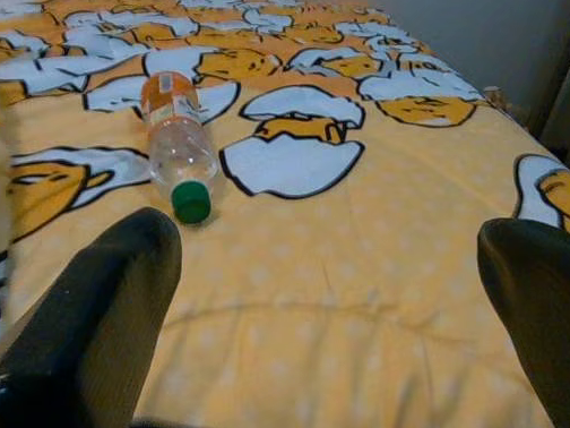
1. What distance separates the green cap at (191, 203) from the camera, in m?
0.314 m
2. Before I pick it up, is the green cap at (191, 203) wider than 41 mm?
no
